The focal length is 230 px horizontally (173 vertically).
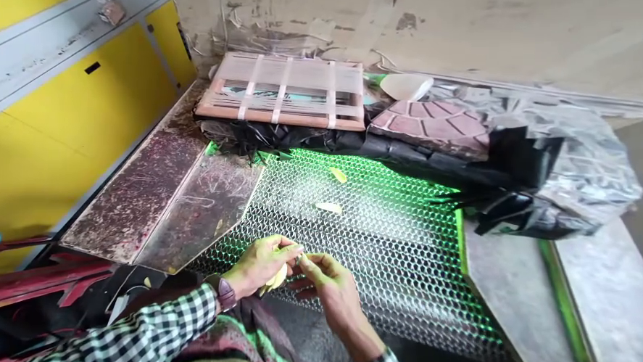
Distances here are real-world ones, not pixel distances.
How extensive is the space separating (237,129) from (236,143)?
40mm

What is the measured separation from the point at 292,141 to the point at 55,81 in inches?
39.01

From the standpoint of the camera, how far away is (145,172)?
41.7 cm

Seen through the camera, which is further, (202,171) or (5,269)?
(5,269)

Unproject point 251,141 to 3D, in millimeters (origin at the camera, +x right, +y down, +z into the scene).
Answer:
(-135, -104, 424)

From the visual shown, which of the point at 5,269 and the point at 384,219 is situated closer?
the point at 384,219

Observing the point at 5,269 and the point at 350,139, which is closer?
the point at 350,139

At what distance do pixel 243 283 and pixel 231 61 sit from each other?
52.6 cm

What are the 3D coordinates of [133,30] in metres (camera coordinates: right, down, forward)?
(-0.824, -0.896, 0.737)

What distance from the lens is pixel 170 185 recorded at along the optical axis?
1.392 feet

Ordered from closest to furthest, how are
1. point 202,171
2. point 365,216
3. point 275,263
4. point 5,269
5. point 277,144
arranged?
point 275,263 < point 277,144 < point 202,171 < point 365,216 < point 5,269

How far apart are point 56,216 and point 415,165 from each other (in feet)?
4.79

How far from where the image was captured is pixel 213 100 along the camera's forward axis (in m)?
0.36

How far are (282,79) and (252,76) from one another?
6.2 cm

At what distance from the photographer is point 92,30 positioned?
57.9 centimetres

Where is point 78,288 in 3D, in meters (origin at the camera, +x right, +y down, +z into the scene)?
(-0.834, 0.507, 0.671)

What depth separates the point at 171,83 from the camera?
1.11 m

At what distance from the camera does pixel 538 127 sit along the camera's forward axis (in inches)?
20.87

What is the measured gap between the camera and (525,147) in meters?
0.42

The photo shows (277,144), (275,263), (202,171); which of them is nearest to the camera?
(275,263)

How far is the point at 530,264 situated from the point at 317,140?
500 mm

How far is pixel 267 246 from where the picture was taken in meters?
0.39

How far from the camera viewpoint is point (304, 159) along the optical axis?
582 mm
